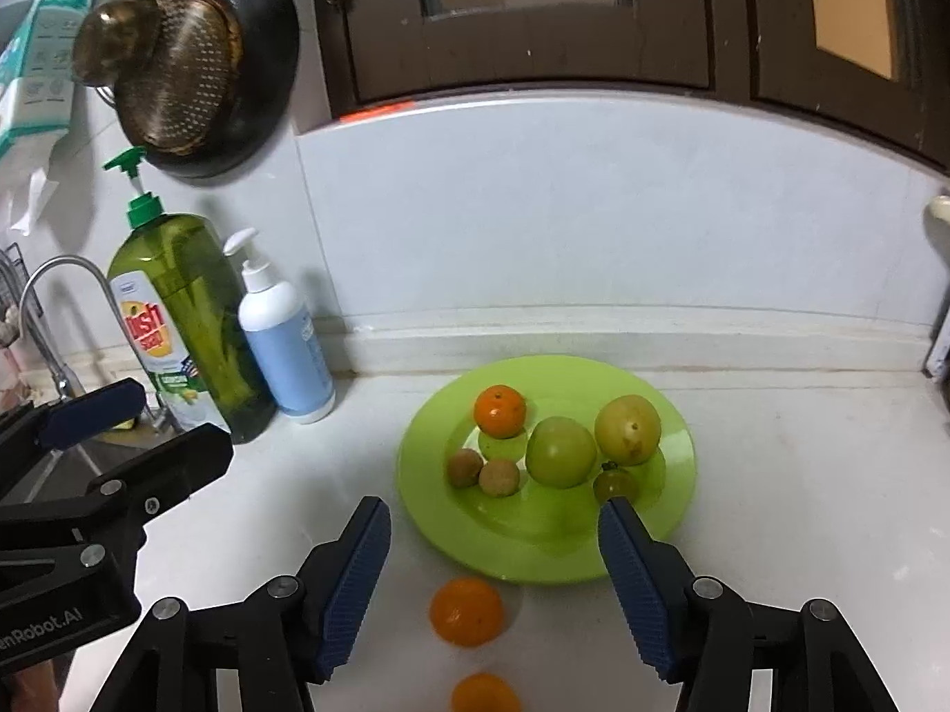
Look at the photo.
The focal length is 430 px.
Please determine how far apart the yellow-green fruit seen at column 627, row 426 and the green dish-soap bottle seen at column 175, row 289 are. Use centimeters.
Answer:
Roughly 36 cm.
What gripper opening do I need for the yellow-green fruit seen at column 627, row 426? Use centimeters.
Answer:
Roughly 5 cm.
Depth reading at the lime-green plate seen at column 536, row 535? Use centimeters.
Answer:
Roughly 27 cm.
